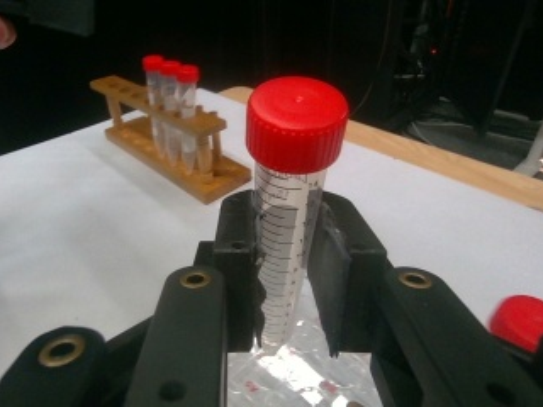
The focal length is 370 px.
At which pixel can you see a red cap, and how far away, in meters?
[296,128], 0.057 meters

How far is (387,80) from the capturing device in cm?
151.8

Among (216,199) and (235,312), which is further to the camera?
(216,199)

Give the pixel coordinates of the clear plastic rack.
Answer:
(296,379)

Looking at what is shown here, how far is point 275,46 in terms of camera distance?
1.603 meters

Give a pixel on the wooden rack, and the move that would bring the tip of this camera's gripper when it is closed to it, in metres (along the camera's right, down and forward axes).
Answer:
(168,153), offset (-0.119, -0.064, 0.302)

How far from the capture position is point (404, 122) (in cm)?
183.9

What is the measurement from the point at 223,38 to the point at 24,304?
142.1 cm

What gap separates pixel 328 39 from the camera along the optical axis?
1.486 m

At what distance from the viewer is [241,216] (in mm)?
82

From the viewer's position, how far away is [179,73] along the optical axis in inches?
13.33

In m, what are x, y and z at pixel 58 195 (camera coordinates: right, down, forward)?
(-0.245, -0.009, 0.406)

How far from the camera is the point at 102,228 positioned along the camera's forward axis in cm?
35.9

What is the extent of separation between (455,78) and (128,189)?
1929 mm

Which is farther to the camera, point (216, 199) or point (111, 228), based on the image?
point (216, 199)

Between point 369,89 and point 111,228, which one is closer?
point 111,228

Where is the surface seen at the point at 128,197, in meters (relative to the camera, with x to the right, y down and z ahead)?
(-0.161, -0.007, 0.402)

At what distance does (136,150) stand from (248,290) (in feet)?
1.422

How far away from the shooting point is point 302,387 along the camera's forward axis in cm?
16.2

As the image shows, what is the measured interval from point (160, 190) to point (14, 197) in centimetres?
17.2
